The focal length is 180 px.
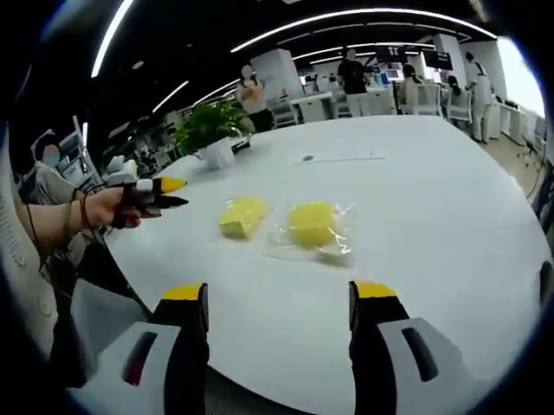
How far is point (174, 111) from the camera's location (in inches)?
189.41

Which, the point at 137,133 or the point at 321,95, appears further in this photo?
the point at 137,133

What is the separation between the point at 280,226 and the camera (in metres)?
0.36

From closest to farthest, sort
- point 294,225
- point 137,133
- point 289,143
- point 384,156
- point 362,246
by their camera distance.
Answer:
point 362,246
point 294,225
point 384,156
point 289,143
point 137,133

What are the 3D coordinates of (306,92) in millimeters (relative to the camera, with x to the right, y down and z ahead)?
(896, -3486, 4874)

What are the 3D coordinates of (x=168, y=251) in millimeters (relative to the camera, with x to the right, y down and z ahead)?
(-294, 124, 416)

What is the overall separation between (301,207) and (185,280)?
27.4cm

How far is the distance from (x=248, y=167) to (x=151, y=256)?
492 millimetres

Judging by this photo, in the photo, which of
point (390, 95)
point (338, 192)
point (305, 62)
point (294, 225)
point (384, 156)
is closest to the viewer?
point (294, 225)

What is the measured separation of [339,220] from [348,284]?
134 mm

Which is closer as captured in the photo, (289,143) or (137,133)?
(289,143)

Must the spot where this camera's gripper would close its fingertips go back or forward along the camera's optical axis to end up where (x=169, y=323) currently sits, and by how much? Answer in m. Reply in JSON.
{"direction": "back", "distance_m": 0.069}

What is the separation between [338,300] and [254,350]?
128 mm

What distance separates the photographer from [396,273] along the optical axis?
0.20 metres

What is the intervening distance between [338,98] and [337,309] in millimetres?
3286

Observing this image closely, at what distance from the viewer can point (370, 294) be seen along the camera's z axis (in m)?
0.08

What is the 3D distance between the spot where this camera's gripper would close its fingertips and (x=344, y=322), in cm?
12.2

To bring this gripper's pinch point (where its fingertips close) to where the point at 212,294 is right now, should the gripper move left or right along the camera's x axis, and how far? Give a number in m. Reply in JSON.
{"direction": "left", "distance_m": 0.123}

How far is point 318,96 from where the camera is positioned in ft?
9.03

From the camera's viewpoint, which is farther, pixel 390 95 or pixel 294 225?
pixel 390 95

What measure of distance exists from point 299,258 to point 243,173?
47.9cm

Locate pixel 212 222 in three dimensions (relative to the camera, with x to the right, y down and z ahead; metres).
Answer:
(-0.174, 0.047, 0.464)

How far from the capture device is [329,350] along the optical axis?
154 millimetres

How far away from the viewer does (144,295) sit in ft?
0.98

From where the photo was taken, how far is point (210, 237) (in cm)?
41.0

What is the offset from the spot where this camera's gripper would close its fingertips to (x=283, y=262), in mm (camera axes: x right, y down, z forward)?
(-2, 39, 162)

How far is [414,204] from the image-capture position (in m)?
0.28
